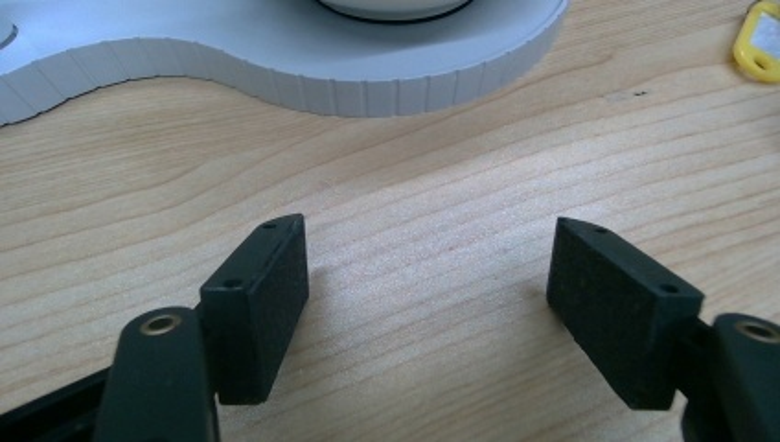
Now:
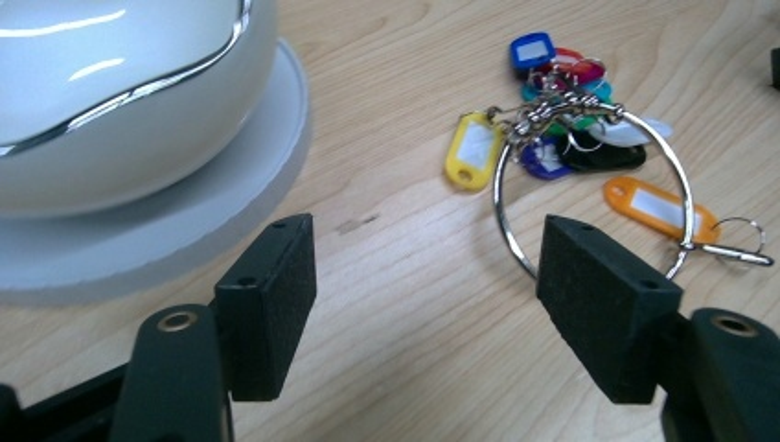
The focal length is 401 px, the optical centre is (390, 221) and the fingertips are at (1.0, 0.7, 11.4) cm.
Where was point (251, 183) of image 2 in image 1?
[508, 36]
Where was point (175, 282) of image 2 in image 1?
[414, 119]
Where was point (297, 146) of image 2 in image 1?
[562, 12]
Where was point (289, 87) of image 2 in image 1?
out of view
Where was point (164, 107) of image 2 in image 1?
out of view
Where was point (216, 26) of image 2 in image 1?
out of view
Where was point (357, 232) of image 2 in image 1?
[627, 103]
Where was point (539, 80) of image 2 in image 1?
out of view
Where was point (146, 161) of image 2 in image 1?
out of view
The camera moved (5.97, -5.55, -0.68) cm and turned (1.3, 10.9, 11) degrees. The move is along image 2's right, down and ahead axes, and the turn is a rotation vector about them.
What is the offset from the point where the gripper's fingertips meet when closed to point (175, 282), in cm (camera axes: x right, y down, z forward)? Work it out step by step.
Same point in image 1: (414, 119)
Lens distortion: small
With the camera's turn undone = (414, 119) rotated by (-1.3, -10.9, -11) degrees = (319, 132)
Disparity in y = 132 - 282 = -150 px
Pixels from centre = 132 - 221 = -89 px
Depth = (focal length * move down - pixels from centre * move ahead) / disparity = (401 * (-5.55) - (-89) * (-0.68)) / (-150) = (-2225.55 - 60.52) / (-150) = -2286.07 / (-150) = 15.2 cm
Right of the camera = (x - centre x) * depth / focal length = (175 - 390) * 15.2 / 401 = -8.1 cm
Down from the camera = (y - centre y) * depth / focal length = (282 - 221) * 15.2 / 401 = 2.3 cm
From the fingertips = (right, down, depth) - fingertips = (-8.1, 2.3, 15.2) - (1.0, 0.7, 11.4) = (-9.1, 1.6, 3.8) cm
Between the fingers? no
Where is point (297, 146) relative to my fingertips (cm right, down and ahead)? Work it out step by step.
Same point in image 1: (562, 12)
Lens distortion: small
With the camera's turn undone = (562, 12) rotated by (-1.3, -10.9, -11) degrees = (438, 13)
Disparity in x = 438 - 297 = 141 px
Pixels from centre = 438 - 390 = 48 px
Depth = (focal length * move right - pixels from centre * move ahead) / disparity = (401 * 5.97 - 48 * (-0.68)) / 141 = (2393.97 - (-32.64)) / 141 = 2426.61 / 141 = 17.2 cm
Right of the camera = (x - centre x) * depth / focal length = (297 - 390) * 17.2 / 401 = -4.0 cm
Down from the camera = (y - centre y) * depth / focal length = (146 - 221) * 17.2 / 401 = -3.2 cm
From the fingertips = (right, down, depth) - fingertips = (-4.0, -3.2, 17.2) - (1.0, 0.7, 11.4) = (-5.0, -3.9, 5.8) cm
Between the fingers? no
